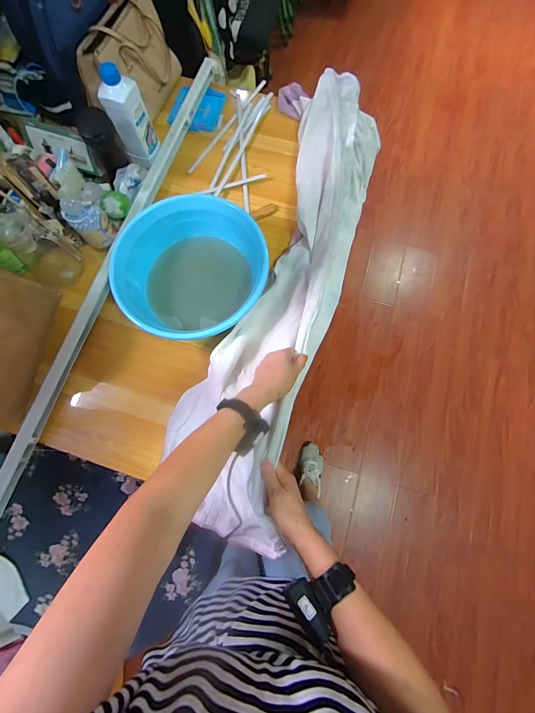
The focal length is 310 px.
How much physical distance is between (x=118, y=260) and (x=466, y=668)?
1810mm

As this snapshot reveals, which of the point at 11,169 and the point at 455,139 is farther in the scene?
the point at 455,139

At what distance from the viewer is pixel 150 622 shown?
2.317 ft

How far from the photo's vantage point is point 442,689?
1.151 meters

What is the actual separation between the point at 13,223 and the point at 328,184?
725mm

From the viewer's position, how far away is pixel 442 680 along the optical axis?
1.152 m

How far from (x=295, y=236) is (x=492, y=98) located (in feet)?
6.289

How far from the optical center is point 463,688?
113.7 cm

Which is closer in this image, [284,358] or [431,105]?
[284,358]

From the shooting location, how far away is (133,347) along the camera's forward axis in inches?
30.57

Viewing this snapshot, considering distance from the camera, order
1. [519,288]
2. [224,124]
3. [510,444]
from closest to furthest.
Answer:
[224,124], [510,444], [519,288]

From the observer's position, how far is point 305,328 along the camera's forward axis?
0.615 meters

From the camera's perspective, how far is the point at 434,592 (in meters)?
1.227

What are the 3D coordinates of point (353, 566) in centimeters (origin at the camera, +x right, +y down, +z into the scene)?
(34.9, 85.4, 126.5)

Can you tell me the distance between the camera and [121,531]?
12.41 inches

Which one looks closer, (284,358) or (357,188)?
(284,358)

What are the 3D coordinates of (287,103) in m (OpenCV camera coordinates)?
(0.060, -0.760, 0.934)

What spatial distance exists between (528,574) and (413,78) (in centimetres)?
262.2

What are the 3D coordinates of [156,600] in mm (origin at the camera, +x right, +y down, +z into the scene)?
(-256, 564, 720)

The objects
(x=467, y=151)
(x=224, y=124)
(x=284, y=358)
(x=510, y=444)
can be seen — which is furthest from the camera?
(x=467, y=151)

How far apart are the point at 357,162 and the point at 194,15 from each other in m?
0.730

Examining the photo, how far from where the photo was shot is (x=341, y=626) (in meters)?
0.400

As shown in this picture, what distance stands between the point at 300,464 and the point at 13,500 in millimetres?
975
